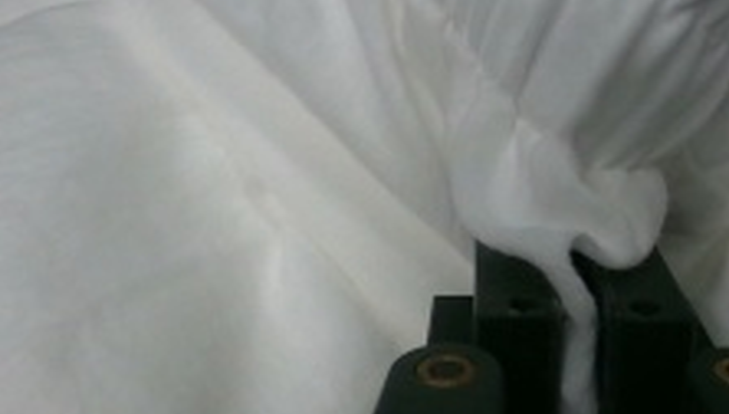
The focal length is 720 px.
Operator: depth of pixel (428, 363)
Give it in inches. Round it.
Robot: approx. 3 in
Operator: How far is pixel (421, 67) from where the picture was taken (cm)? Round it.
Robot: approx. 11 cm
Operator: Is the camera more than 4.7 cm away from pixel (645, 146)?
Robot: yes
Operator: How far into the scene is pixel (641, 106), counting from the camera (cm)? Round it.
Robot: approx. 9 cm
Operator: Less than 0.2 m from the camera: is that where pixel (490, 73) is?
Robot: yes
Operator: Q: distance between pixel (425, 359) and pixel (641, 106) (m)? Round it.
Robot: approx. 0.04 m
